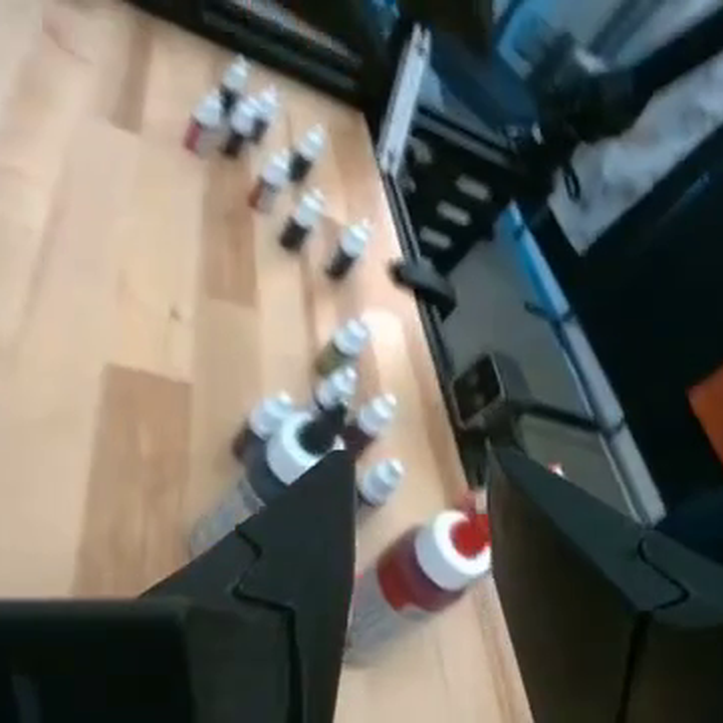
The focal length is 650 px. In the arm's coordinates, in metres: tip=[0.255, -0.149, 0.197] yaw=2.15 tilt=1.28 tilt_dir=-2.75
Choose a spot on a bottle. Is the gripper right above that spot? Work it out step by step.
Bottle: at (418, 579)
Spot straight below the gripper: below the image
Error right in the image ≈ 0.083 m
Error up in the image ≈ 0.071 m
Image right, in the arm's axes = (cos(yaw), sin(yaw)) = (cos(2.15), sin(2.15)) = (-0.547, 0.837)
Image up, in the arm's axes = (-sin(yaw), cos(yaw)) = (-0.837, -0.547)
Move = error right × image right + error up × image up = 0.083 × (-0.547, 0.837) + 0.071 × (-0.837, -0.547) = (-0.105, 0.031) m
Target = tip + move = (0.255, -0.149) + (-0.105, 0.031) = (0.150, -0.118) m
Distance to move = √((-0.105)² + 0.031²) = 0.109 m
Lined up (within 0.02 m)? 0.109 ≥ 0.02, so no
